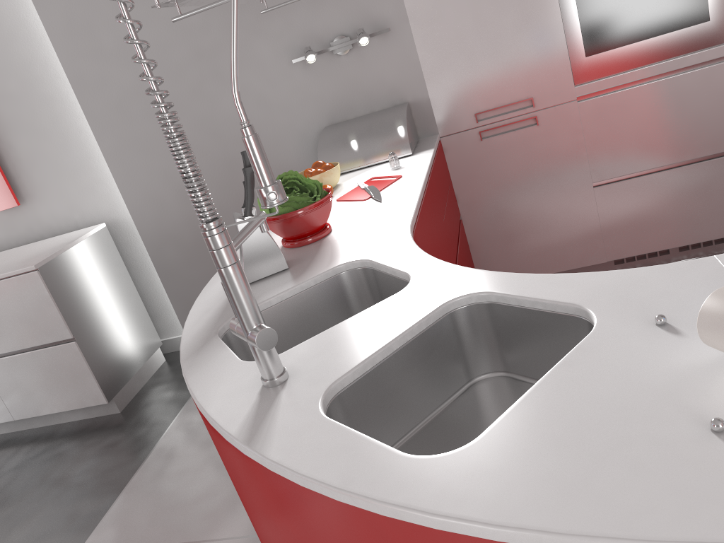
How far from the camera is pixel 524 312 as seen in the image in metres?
1.14

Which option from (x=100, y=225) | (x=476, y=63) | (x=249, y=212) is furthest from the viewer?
(x=100, y=225)

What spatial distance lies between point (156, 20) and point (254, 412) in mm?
2387

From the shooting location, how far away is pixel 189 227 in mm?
3239

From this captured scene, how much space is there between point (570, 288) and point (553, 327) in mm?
74

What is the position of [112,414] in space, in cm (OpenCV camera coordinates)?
(-131, 75, 328)

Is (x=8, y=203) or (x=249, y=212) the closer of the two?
(x=249, y=212)

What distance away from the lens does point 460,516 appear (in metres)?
0.69

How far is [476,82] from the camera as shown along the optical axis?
271 cm

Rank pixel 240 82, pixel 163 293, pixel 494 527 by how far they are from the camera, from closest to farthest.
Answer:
pixel 494 527
pixel 240 82
pixel 163 293

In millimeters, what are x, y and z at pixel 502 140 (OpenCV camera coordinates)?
(625, -584, 2790)

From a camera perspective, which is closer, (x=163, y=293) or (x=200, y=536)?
(x=200, y=536)

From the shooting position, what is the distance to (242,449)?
0.97 m

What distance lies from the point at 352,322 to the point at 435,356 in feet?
0.59

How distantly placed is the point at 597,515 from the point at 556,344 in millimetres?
501

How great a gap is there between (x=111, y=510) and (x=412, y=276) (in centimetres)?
182

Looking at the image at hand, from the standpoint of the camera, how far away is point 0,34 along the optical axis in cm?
322

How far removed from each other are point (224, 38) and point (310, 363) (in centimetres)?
214

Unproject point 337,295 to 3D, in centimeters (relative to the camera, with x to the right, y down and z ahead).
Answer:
(-6, 6, 160)

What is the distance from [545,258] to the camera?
2975mm

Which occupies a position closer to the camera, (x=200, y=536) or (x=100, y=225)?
(x=200, y=536)

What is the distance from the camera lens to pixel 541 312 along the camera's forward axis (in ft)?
3.63

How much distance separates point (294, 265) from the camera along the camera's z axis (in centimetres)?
171
